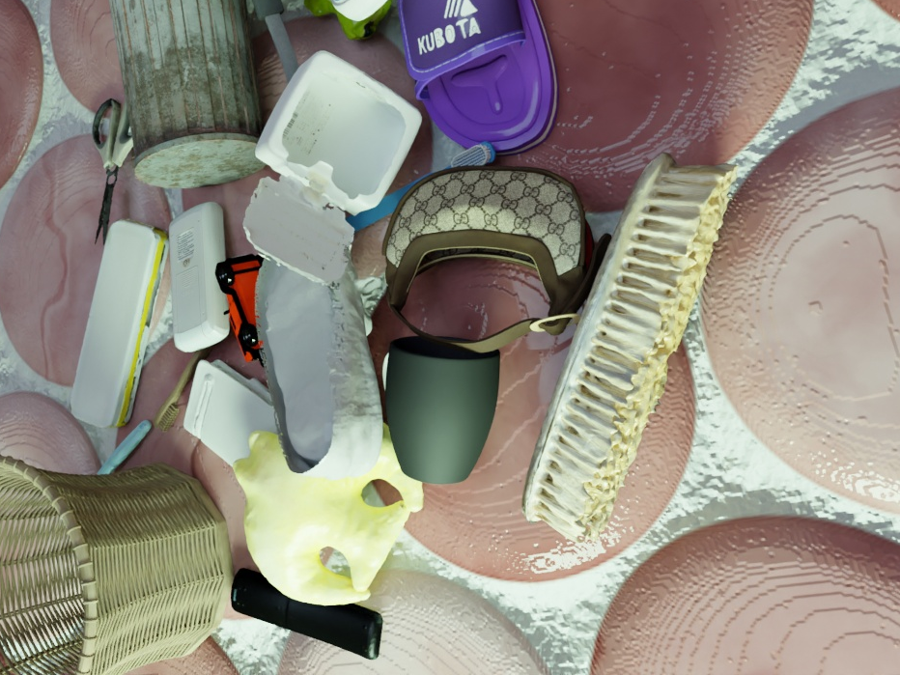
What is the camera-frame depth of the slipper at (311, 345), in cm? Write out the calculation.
Edges: (281, 261), (323, 477)
True size parallel to the image plane ≈ 17.7 cm
Apparent size = √((323 − 281)² + (477 − 261)²) = 220 px
Focal length ≈ 890 px
Depth = focal length × true size / apparent size = 890 × 17.7 / 220 = 71.6 cm
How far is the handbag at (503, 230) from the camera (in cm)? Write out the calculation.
Edges: (382, 250), (606, 250)
True size parallel to the image plane ≈ 16.5 cm
Apparent size = 606 − 382 = 224 px
Depth = focal length × true size / apparent size = 890 × 16.5 / 224 = 65.6 cm
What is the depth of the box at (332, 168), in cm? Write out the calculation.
Edges: (369, 76), (270, 261)
True size parallel to the image plane ≈ 16.6 cm
Apparent size = √((369 − 270)² + (261 − 76)²) = 210 px
Depth = focal length × true size / apparent size = 890 × 16.6 / 210 = 70.4 cm
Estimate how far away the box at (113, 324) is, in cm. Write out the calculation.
Edges: (144, 224), (98, 427)
True size parallel to the image plane ≈ 20.9 cm
Apparent size = √((144 − 98)² + (427 − 224)²) = 208 px
Depth = focal length × true size / apparent size = 890 × 20.9 / 208 = 89.4 cm
